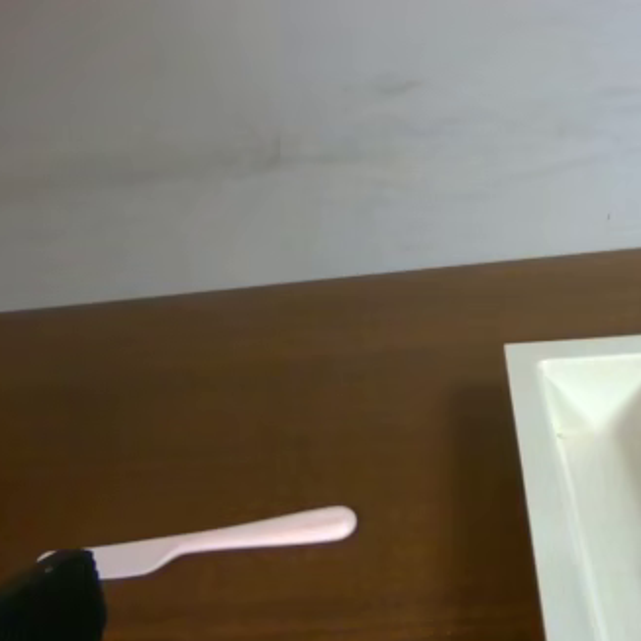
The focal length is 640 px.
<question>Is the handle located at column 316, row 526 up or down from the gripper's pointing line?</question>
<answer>down</answer>
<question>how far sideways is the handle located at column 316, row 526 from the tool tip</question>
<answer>5 cm to the left</answer>
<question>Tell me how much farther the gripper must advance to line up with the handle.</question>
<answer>19 cm</answer>
